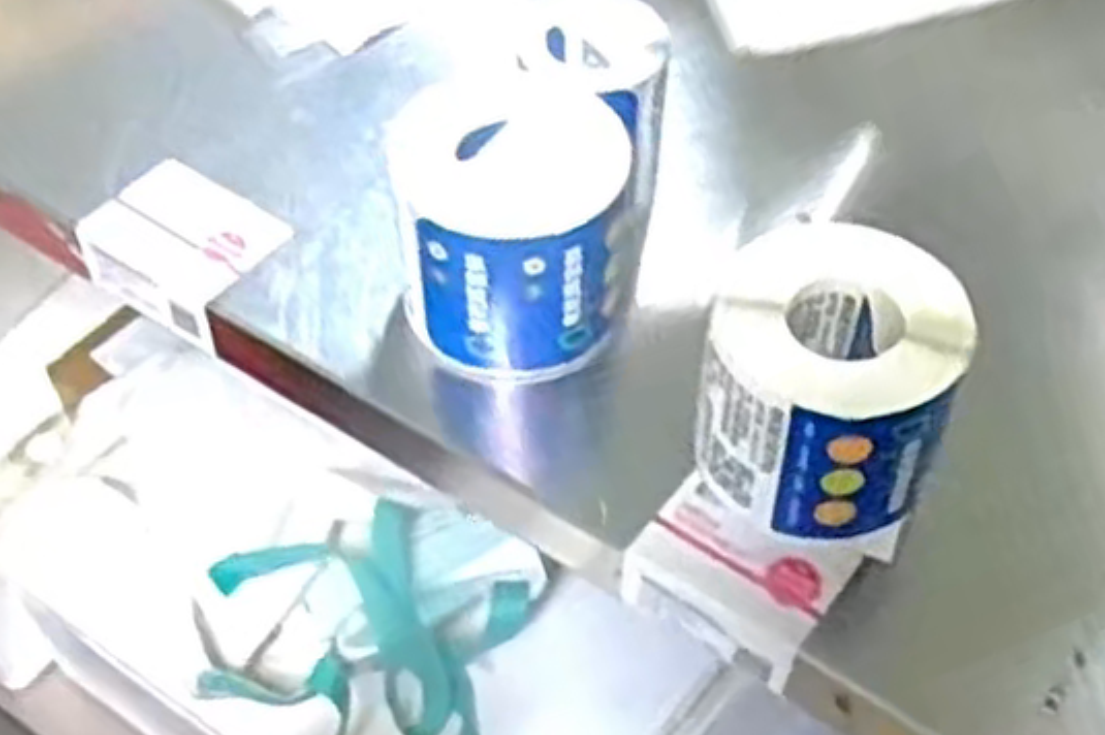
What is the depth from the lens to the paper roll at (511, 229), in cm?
47.5
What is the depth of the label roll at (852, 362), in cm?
42.8
